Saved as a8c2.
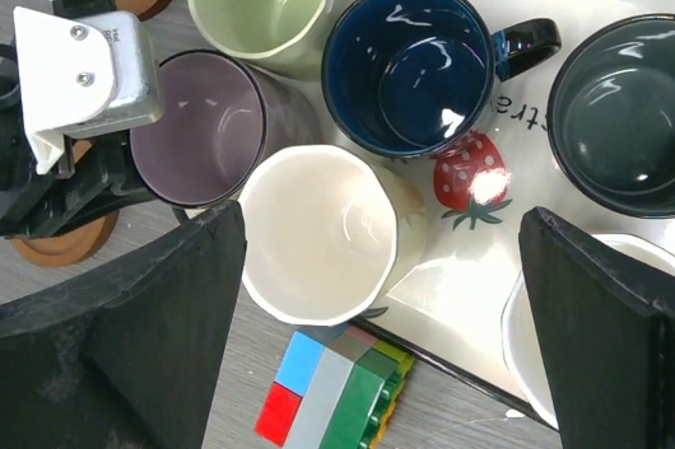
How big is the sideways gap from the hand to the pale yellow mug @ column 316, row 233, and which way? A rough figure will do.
left by 4 centimeters

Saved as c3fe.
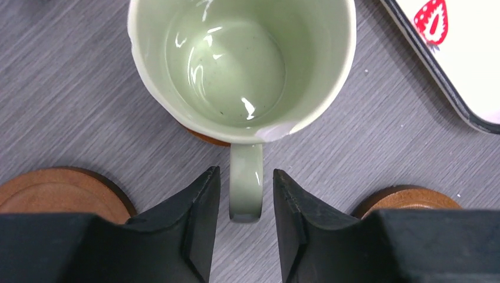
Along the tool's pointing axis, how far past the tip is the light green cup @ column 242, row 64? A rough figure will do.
7 centimeters

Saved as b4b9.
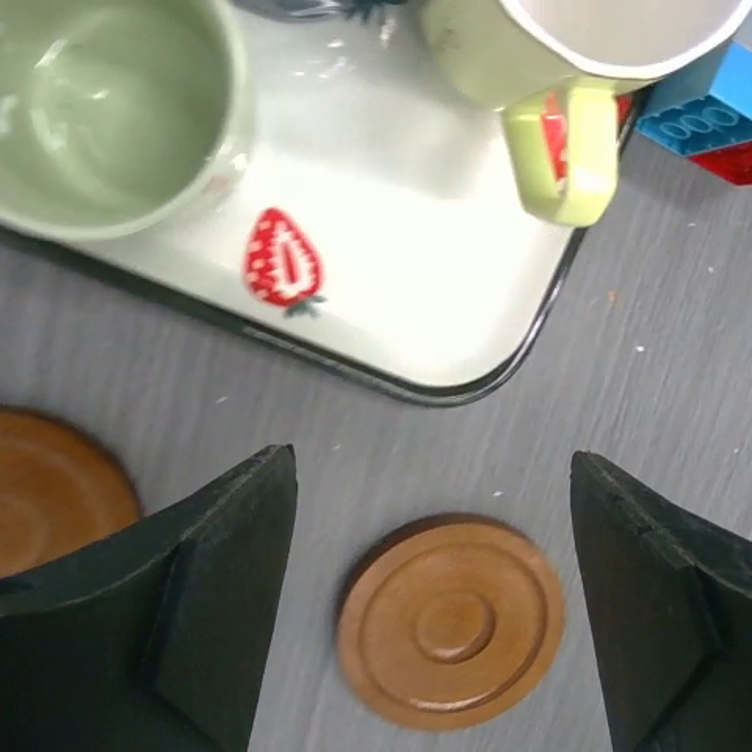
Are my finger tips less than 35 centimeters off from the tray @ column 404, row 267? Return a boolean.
true

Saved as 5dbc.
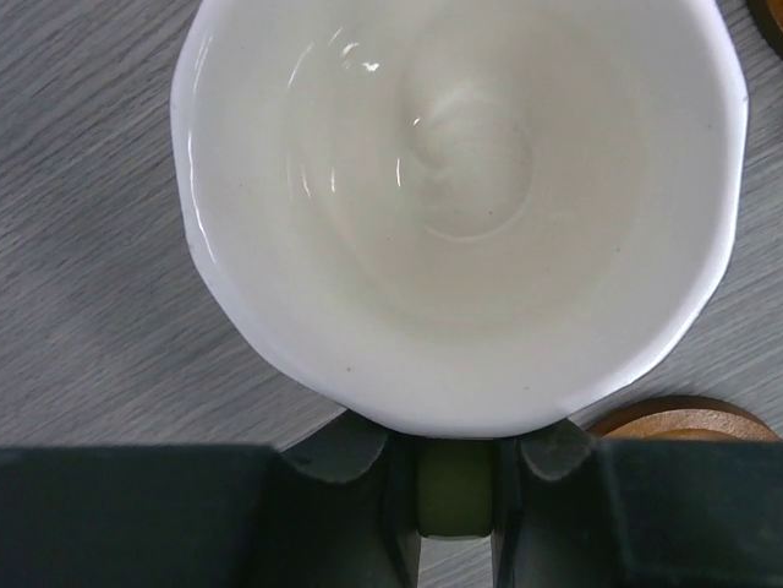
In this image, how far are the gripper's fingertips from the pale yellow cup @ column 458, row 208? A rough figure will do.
4 centimeters

